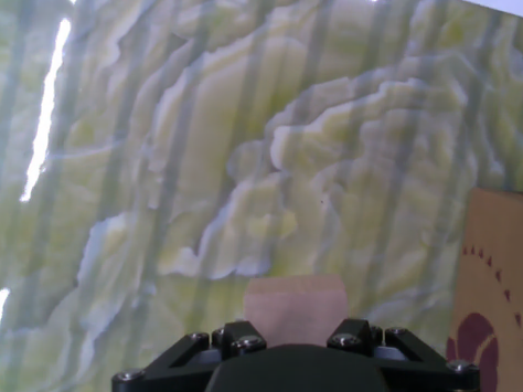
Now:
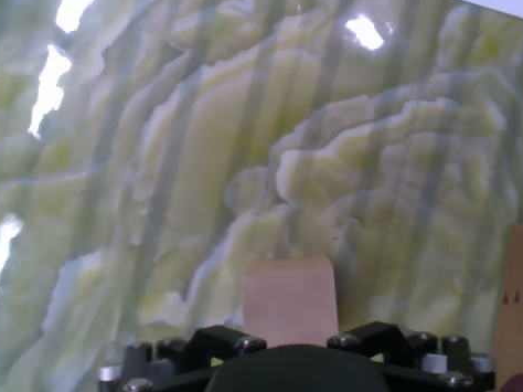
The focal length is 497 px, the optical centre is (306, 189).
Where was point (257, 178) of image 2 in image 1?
[254, 150]
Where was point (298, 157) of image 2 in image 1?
[289, 132]
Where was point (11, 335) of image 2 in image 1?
[51, 284]
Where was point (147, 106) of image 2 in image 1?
[158, 89]
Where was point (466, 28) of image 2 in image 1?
[433, 15]
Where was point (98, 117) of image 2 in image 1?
[116, 99]
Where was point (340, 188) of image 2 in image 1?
[325, 158]
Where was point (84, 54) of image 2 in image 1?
[101, 44]
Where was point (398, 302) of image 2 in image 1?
[375, 254]
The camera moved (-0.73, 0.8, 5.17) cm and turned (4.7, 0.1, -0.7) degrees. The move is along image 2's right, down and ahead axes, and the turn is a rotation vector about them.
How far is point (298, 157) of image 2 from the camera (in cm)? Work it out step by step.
Same point in image 1: (289, 132)
Lens distortion: small
Without the rotation = (289, 132) rotated by (-4.7, -0.1, 0.7) degrees = (289, 173)
Disparity in y = 173 − 157 = 16 px
Pixels from centre = 173 − 189 = -16 px
Depth = (focal length × move down − pixels from centre × move ahead) ÷ disparity = (497 × 0.8 − (-16) × 5.17) ÷ 16 = (397.6 − (-82.72)) ÷ 16 = 480.32 ÷ 16 = 30.0 cm
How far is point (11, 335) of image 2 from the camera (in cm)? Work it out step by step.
Same point in image 1: (51, 284)
Lens distortion: small
Without the rotation = (51, 284) rotated by (-4.7, -0.1, 0.7) degrees = (44, 324)
Disparity in x = 44 − 11 = 33 px
Pixels from centre = 44 − 306 = -262 px
Depth = (focal length × move right − pixels from centre × move ahead) ÷ disparity = (497 × (-0.73) − (-262) × 5.17) ÷ 33 = (-362.81 − (-1354.54)) ÷ 33 = 991.73 ÷ 33 = 30.1 cm
